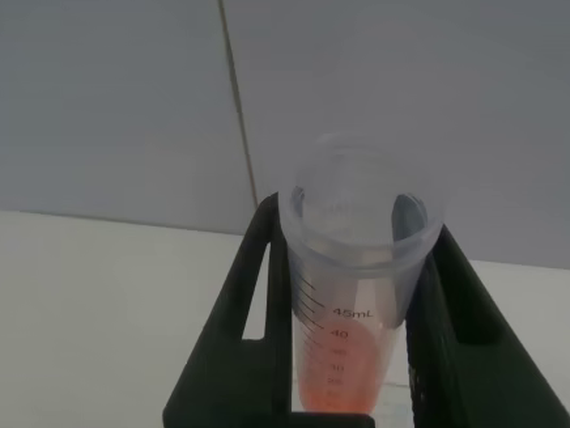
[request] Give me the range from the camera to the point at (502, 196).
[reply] Somewhere near 34.0 centimeters.
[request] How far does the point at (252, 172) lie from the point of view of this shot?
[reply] Roughly 38.7 centimeters.
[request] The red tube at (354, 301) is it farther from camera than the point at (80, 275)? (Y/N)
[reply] N
